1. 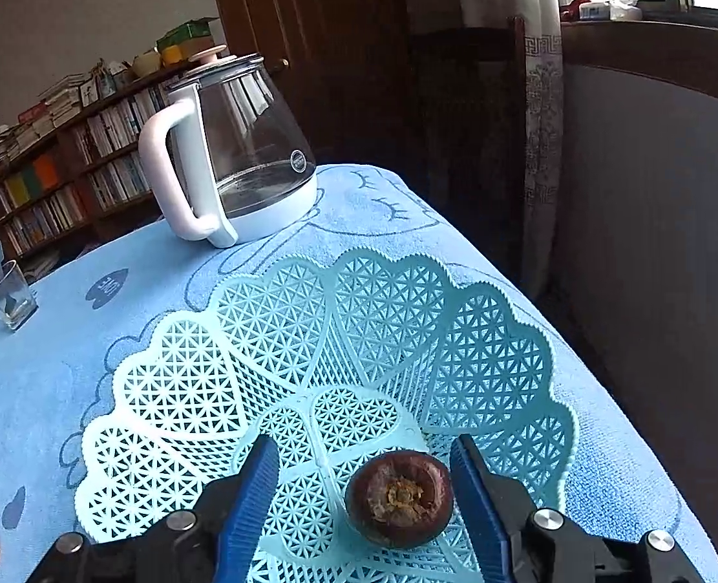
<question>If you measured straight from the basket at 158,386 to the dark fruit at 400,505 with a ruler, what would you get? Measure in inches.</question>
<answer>5.7 inches</answer>
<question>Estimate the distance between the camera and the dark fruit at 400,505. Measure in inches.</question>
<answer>5.0 inches</answer>
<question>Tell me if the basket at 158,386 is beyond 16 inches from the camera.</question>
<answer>no</answer>
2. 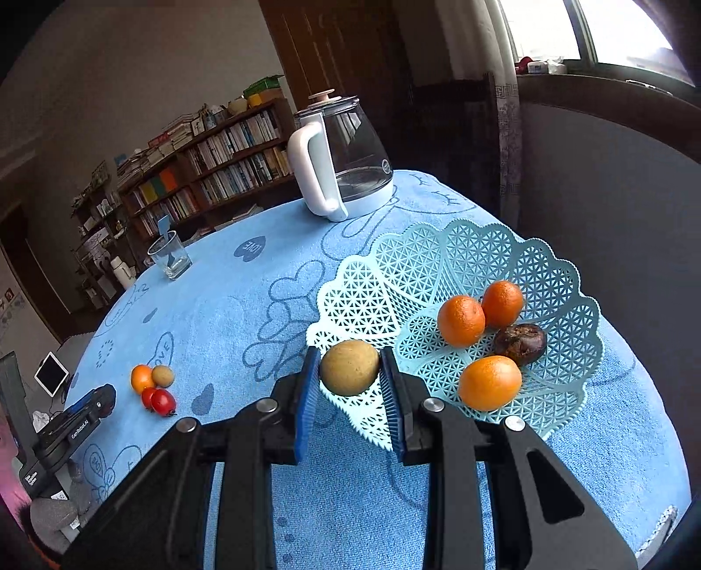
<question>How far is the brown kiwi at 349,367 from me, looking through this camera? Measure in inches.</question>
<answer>4.3 inches</answer>
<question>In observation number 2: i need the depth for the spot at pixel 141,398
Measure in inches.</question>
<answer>8.6 inches</answer>
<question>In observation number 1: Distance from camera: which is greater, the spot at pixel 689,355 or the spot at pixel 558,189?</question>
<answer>the spot at pixel 558,189</answer>
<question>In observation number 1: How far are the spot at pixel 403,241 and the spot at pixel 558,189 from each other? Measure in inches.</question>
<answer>32.1 inches</answer>
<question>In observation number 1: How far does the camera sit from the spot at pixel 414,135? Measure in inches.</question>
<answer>68.9 inches</answer>
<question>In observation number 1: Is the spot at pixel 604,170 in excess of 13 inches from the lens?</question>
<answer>yes</answer>
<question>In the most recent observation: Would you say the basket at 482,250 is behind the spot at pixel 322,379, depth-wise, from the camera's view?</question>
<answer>yes</answer>
